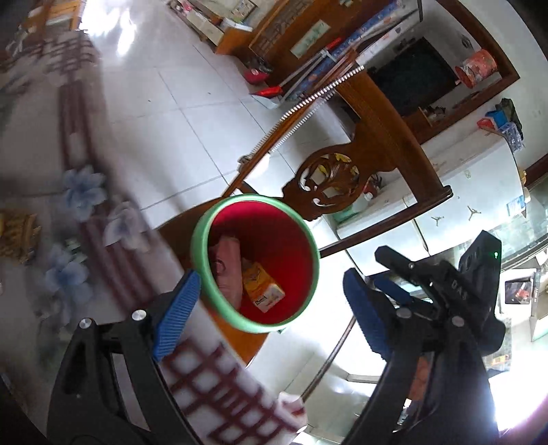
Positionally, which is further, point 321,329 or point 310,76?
point 310,76

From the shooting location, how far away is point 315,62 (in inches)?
56.68

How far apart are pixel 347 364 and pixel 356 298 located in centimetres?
157.6

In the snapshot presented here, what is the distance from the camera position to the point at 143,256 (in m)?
0.17

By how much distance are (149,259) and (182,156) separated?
3.505 ft

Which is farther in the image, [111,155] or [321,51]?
[321,51]

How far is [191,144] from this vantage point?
45.94 inches

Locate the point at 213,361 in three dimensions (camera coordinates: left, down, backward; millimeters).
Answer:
(59, 147, -168)

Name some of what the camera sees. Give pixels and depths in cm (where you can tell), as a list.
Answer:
- carton (261, 285)
- packet (227, 270): 44.0 cm
- bin (310, 246): 42.5 cm
- table (45, 144)

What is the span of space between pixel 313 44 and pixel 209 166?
156.5cm

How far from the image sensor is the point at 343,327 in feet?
4.21

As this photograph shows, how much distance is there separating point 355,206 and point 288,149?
0.72m

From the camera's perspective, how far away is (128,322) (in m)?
0.06

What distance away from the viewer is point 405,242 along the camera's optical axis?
1.25m

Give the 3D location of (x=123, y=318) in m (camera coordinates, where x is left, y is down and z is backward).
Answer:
(0.135, 0.094, -0.139)

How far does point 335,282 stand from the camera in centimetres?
141.3

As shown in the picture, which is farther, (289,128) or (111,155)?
(289,128)

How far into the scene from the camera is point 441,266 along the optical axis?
4.68 inches
